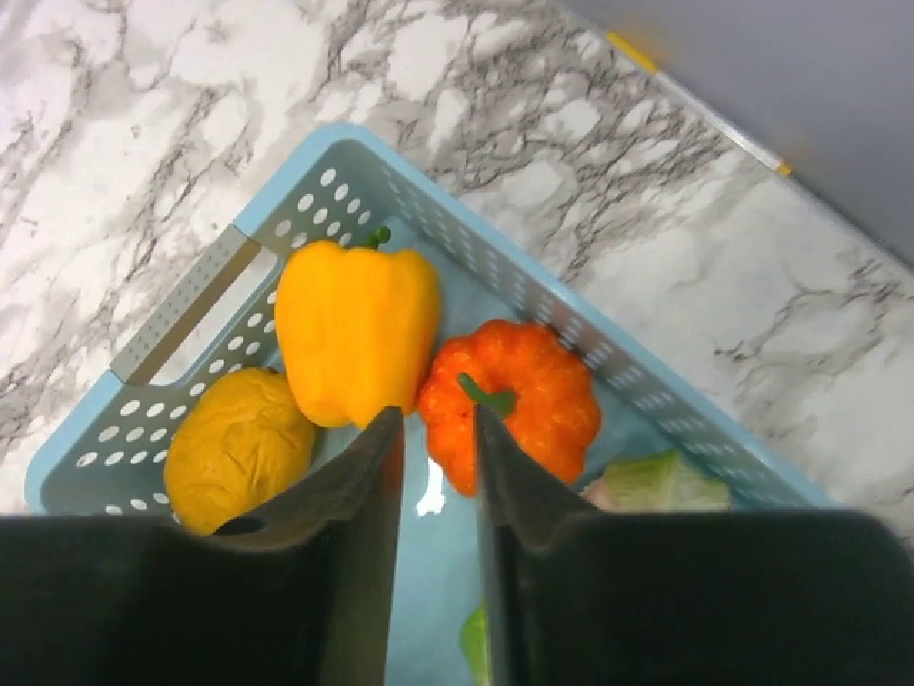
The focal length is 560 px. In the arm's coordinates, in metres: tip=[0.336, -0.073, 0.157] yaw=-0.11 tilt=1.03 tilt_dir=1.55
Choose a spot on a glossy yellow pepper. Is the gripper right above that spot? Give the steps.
Glossy yellow pepper: at (357, 307)
Spot straight below the gripper: (491, 426)
Offset right in the picture ≈ -0.047 m
Offset up in the picture ≈ 0.048 m
Picture right, in the arm's axes = (cos(yaw), sin(yaw)) = (cos(-0.11), sin(-0.11)) = (0.994, -0.110)
Picture up, in the arm's axes = (-sin(yaw), cos(yaw)) = (0.110, 0.994)
Move = offset right · picture right + offset up · picture up = -0.047 · (0.994, -0.110) + 0.048 · (0.110, 0.994) = (-0.041, 0.053) m
New position = tip + move = (0.336, -0.073) + (-0.041, 0.053) = (0.295, -0.020) m
Distance to move = √((-0.041)² + 0.053²) = 0.067 m
Lined up (within 0.02 m)? 0.067 ≥ 0.02, so no
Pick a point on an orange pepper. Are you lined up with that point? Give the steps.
Orange pepper: at (511, 368)
Spot straight below the gripper: (491, 426)
Offset right in the picture ≈ 0.015 m
Offset up in the picture ≈ 0.024 m
Picture right, in the arm's axes = (cos(yaw), sin(yaw)) = (cos(-0.11), sin(-0.11)) = (0.994, -0.110)
Picture up, in the arm's axes = (-sin(yaw), cos(yaw)) = (0.110, 0.994)
Move = offset right · picture right + offset up · picture up = 0.015 · (0.994, -0.110) + 0.024 · (0.110, 0.994) = (0.018, 0.022) m
New position = tip + move = (0.336, -0.073) + (0.018, 0.022) = (0.354, -0.051) m
Distance to move = √(0.018² + 0.022²) = 0.028 m
Lined up (within 0.02 m)? 0.028 ≥ 0.02, so no
